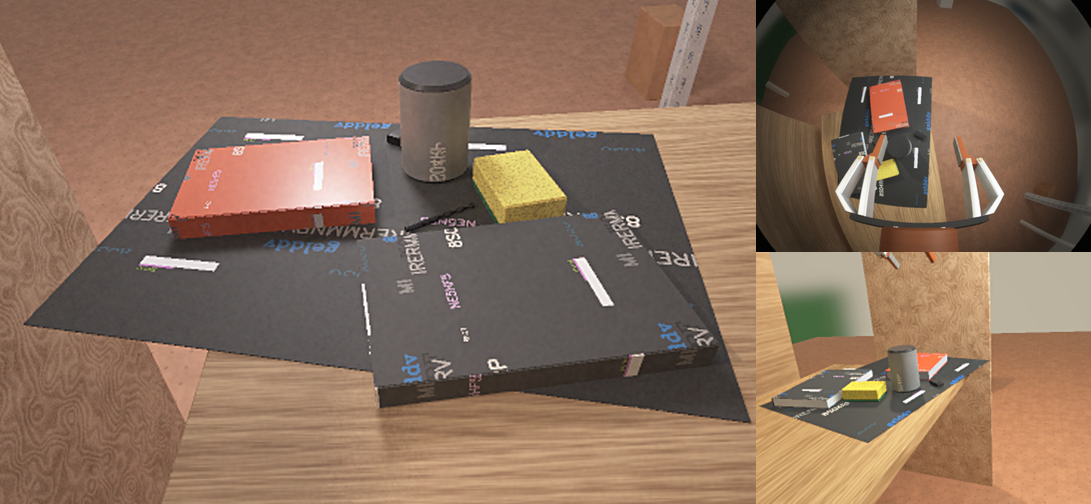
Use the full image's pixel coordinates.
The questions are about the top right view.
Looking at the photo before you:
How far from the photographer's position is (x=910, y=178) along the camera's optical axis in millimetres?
425

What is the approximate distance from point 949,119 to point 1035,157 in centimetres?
146.2

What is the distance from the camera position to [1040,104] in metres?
1.356

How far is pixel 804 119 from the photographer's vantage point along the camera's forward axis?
1.120m

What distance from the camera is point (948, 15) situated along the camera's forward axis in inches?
64.39

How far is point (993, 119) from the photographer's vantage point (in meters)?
1.238

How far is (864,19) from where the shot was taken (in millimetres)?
318

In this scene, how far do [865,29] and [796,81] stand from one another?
232.7cm

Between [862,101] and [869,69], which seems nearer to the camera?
[862,101]

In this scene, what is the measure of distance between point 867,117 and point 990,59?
1857 mm

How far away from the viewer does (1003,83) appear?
1.356 meters

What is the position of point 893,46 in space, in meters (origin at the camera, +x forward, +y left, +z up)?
(0.524, 0.159, 0.420)

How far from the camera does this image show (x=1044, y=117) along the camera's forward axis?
4.322 feet

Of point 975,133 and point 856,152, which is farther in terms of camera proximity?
point 975,133

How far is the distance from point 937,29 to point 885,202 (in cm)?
219.4

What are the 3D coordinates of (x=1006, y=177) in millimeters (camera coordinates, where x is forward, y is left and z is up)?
(1112, -994, -611)

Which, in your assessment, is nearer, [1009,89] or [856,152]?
[856,152]
